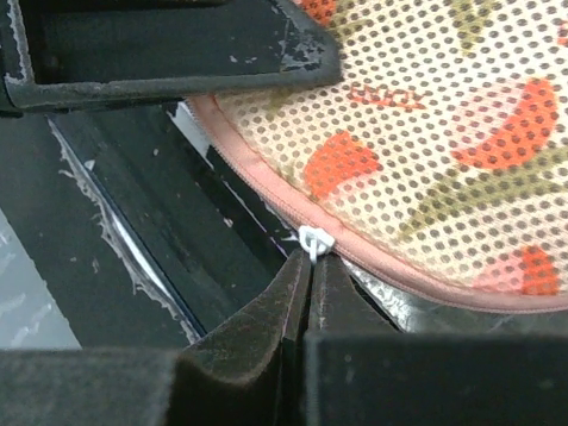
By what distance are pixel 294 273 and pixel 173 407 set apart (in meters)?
0.088

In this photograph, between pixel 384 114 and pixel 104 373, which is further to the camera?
pixel 384 114

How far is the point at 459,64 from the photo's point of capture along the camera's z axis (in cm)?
12.8

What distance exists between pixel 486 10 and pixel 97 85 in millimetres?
97

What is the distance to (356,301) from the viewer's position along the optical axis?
0.330ft

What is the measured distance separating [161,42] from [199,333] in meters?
0.127

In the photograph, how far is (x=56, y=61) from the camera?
0.125 metres

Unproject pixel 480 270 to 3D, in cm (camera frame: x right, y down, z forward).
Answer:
(4.9, 1.4, 12.5)

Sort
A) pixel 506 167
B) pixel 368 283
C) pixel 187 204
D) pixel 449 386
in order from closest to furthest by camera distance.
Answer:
pixel 449 386, pixel 506 167, pixel 368 283, pixel 187 204

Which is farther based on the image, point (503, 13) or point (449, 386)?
point (503, 13)

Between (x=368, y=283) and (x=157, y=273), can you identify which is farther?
(x=157, y=273)

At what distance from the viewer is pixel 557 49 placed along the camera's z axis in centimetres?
11.6

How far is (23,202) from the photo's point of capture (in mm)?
286

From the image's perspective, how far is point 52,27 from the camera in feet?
0.410

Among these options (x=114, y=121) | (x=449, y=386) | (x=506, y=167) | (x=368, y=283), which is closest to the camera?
(x=449, y=386)

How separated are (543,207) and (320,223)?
57mm

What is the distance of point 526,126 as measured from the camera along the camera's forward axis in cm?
11.8

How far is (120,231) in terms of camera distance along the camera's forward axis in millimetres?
249

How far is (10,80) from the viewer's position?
0.117 metres

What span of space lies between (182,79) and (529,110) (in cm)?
8.7

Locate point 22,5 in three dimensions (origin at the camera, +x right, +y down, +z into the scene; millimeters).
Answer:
(-57, -46, 118)

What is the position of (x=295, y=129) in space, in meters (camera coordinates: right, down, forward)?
(0.004, -0.024, 0.150)
